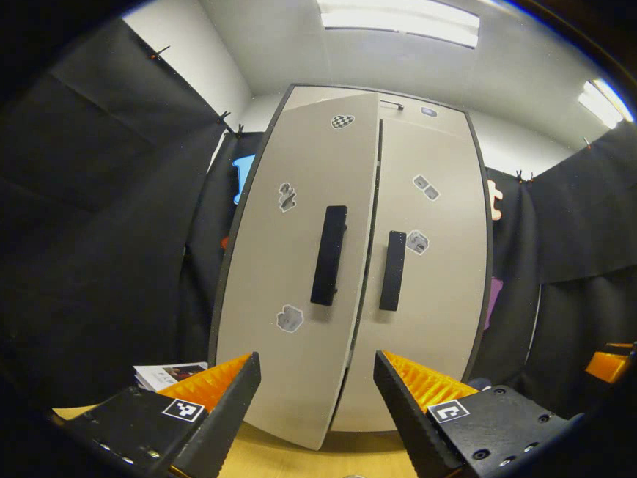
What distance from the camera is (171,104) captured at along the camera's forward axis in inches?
28.24

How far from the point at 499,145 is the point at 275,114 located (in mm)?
2117

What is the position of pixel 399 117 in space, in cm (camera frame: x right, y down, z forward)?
(18.5, -32.8, 46.8)

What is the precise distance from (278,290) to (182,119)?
1.07 metres

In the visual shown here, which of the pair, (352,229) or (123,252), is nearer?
(352,229)

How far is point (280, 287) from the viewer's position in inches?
14.33

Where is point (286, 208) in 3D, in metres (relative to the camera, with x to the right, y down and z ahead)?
(-0.054, -0.059, 0.403)

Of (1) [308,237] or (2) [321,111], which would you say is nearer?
(1) [308,237]

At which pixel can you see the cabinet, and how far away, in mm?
(424,113), 469 mm

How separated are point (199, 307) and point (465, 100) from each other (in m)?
2.94

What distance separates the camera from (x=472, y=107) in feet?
5.55

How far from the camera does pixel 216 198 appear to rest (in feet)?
3.90

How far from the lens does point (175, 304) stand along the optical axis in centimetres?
94.1

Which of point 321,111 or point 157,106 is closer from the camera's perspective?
point 321,111

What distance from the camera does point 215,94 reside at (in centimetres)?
154.9

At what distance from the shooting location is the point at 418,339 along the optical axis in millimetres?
330

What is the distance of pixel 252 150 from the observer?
1279mm

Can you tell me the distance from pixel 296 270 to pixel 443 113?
1.862 ft
